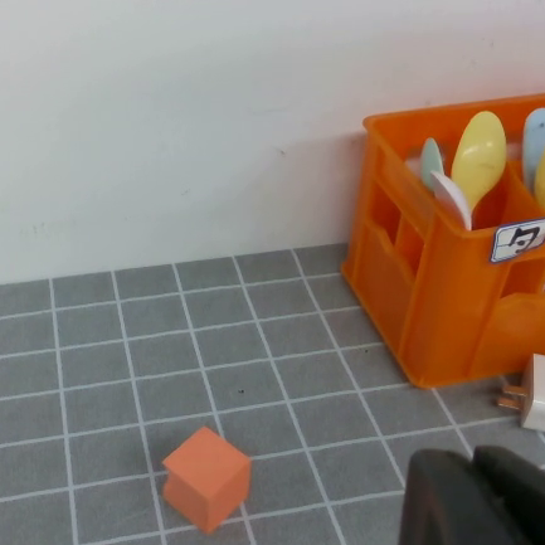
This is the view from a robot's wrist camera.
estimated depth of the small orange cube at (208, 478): 42.7 centimetres
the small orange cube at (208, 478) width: 5.2 centimetres
